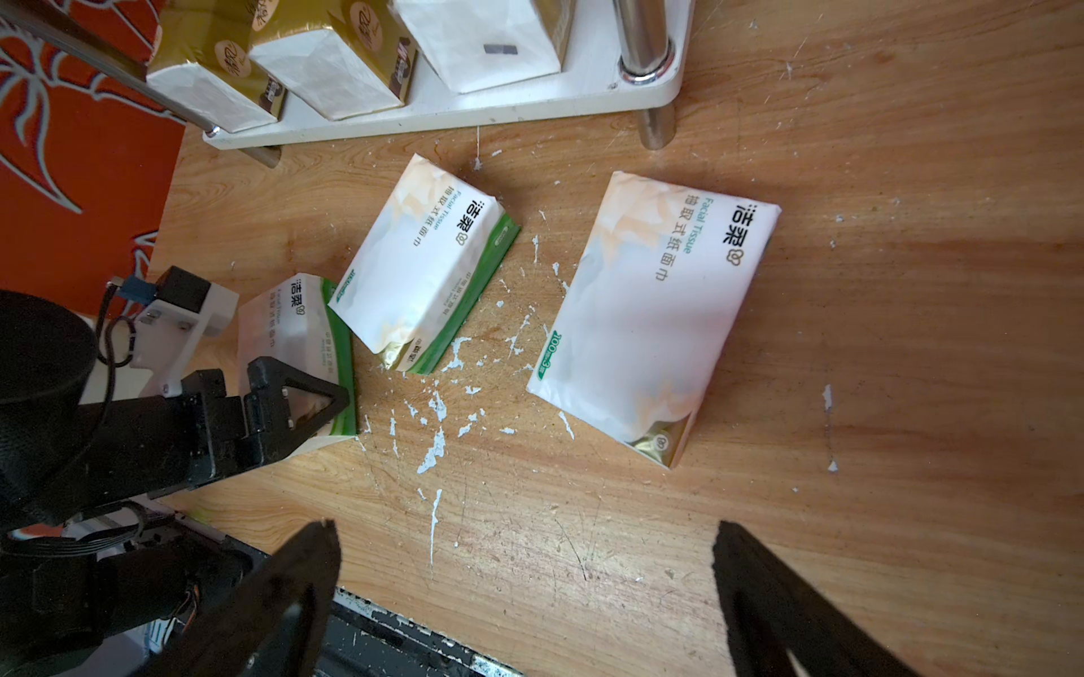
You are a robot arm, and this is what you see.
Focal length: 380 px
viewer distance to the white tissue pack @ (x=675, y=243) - 19.9cm
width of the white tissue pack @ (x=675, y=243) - 8.4cm
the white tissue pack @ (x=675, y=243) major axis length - 12.9cm
